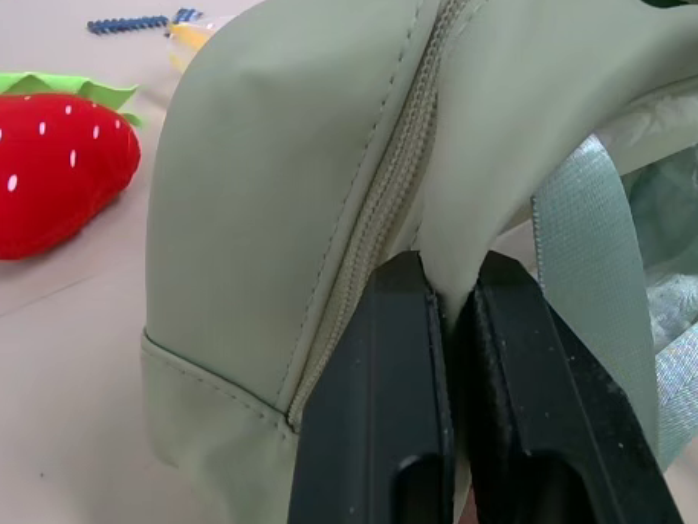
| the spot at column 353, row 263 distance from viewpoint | 11.1 cm |
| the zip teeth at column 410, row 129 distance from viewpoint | 10.2 cm |
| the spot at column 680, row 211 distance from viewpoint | 18.2 cm |
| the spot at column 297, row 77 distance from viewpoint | 11.1 cm |
